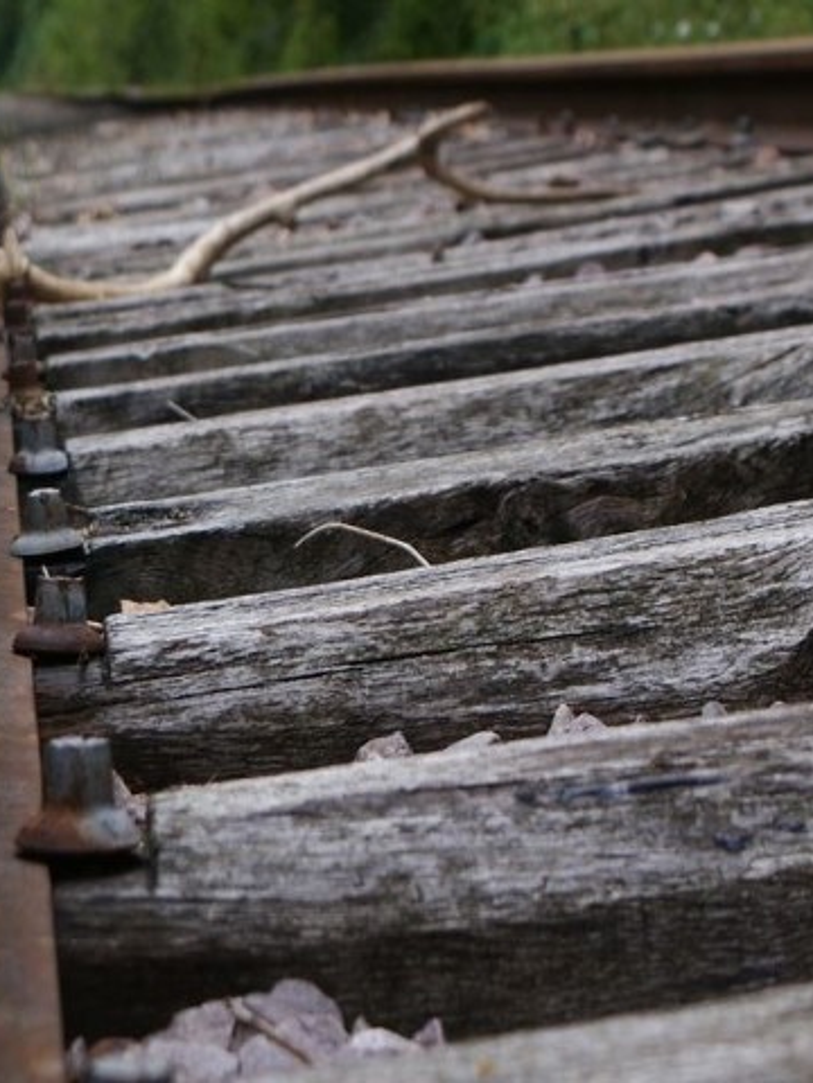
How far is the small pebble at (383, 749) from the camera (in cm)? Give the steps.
Endpoints: (354, 756), (413, 749)
Physical span ≈ 4.3 cm
Span in the image = √((413 - 354)² + (756 - 749)²) = 59 px
Focal length ≈ 1890 px
Depth = focal length · physical span / span in the image = 1890 · 4.3 / 59 = 137.7 cm
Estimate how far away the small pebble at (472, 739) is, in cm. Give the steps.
Endpoints: (445, 748), (501, 738)
Physical span ≈ 4.1 cm
Span in the image = √((501 - 445)² + (748 - 738)²) = 57 px
Depth = focal length · physical span / span in the image = 1890 · 4.1 / 57 = 135.9 cm
